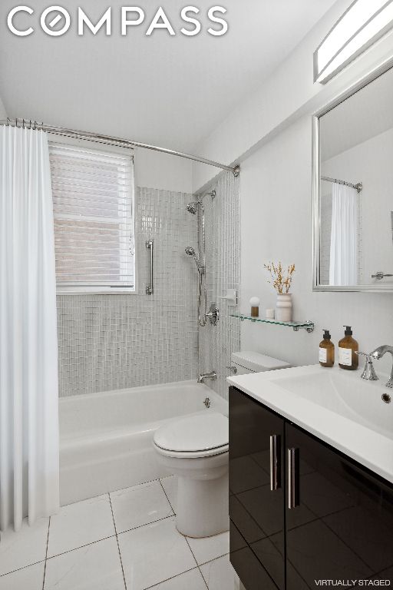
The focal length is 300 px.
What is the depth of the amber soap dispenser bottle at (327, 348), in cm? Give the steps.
Opposite edges: (326, 330), (326, 367)
True size ≈ 15.5 cm
Size in the image = 367 - 330 = 37 px
Distance from the camera = focal length · true size / size in the image = 300 · 15.5 / 37 = 125.7 cm
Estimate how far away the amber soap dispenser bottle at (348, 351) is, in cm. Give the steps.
Opposite edges: (348, 325), (348, 370)
True size ≈ 17.2 cm
Size in the image = 370 - 325 = 45 px
Distance from the camera = focal length · true size / size in the image = 300 · 17.2 / 45 = 114.7 cm
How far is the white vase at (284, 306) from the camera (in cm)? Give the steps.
Opposite edges: (283, 293), (283, 322)
True size ≈ 14.5 cm
Size in the image = 322 - 293 = 29 px
Distance from the camera = focal length · true size / size in the image = 300 · 14.5 / 29 = 150.0 cm
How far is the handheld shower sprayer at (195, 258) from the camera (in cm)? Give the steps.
Opposite edges: (187, 246), (204, 273)
True size ≈ 27.9 cm
Size in the image = √((204 - 187)² + (273 - 246)²) = 32 px
Distance from the camera = focal length · true size / size in the image = 300 · 27.9 / 32 = 261.6 cm
